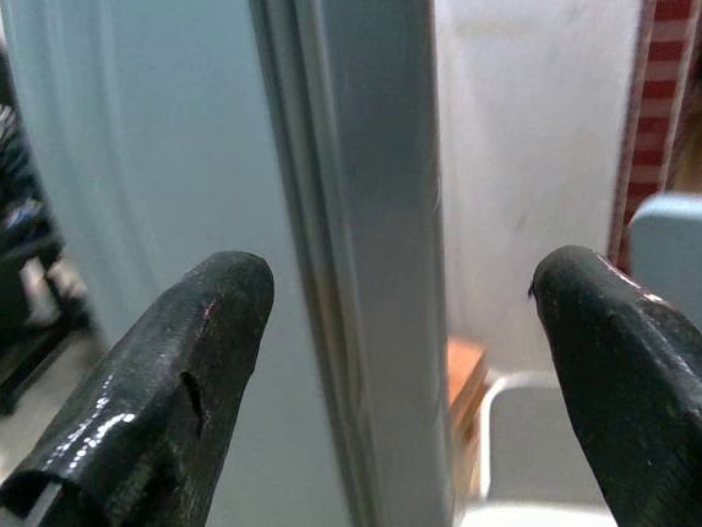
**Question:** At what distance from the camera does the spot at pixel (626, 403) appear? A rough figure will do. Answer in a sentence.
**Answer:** The distance between the lens and the spot at pixel (626, 403) is 3 inches.

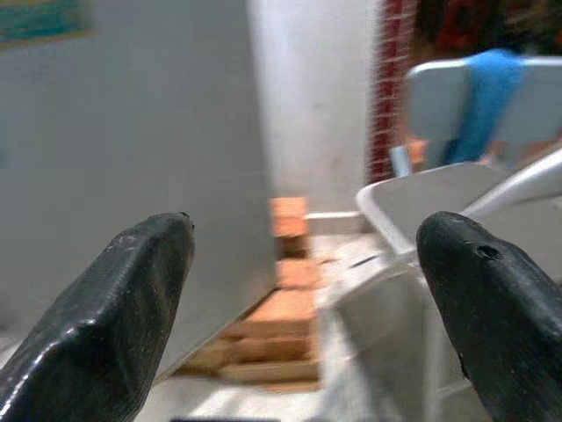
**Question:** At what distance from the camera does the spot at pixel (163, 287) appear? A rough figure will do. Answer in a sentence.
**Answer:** The distance between the lens and the spot at pixel (163, 287) is 3 inches.

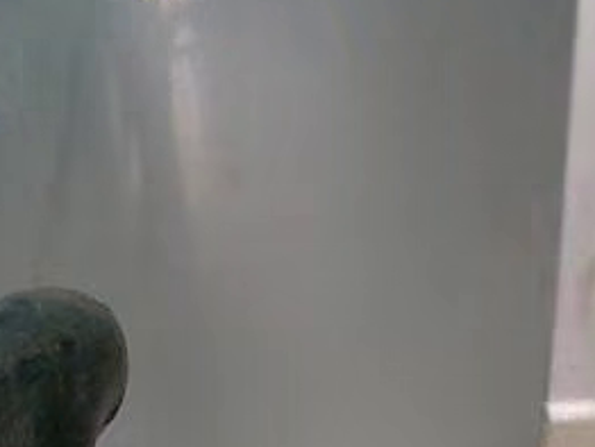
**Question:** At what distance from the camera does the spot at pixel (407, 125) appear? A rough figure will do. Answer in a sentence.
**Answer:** The distance between the lens and the spot at pixel (407, 125) is 23 inches.

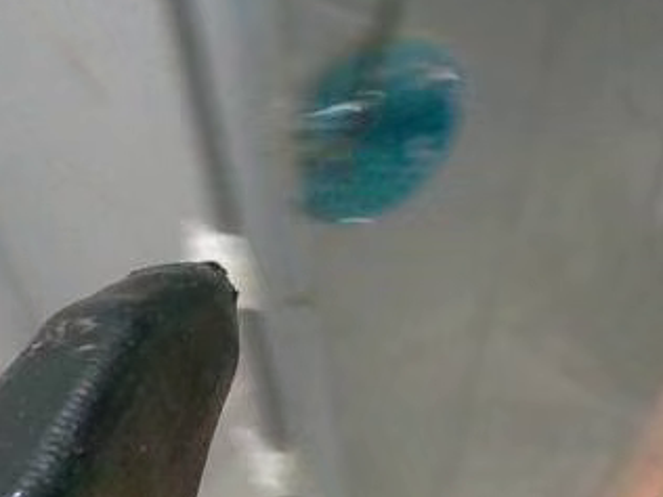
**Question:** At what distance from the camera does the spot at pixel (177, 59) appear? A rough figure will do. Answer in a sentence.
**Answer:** The distance between the lens and the spot at pixel (177, 59) is 11 inches.

